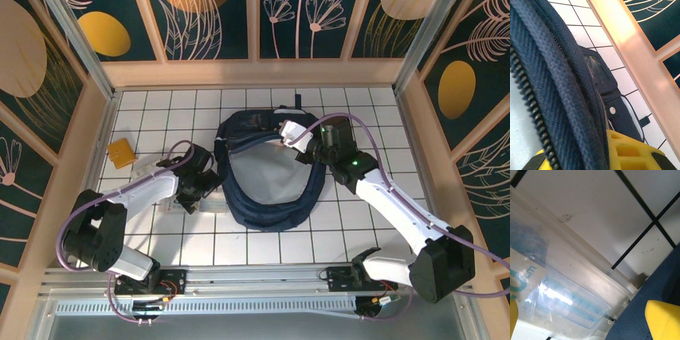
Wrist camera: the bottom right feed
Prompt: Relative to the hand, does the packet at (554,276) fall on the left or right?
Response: Hmm, left.

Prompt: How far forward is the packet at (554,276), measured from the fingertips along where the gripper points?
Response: 1.1 in more.

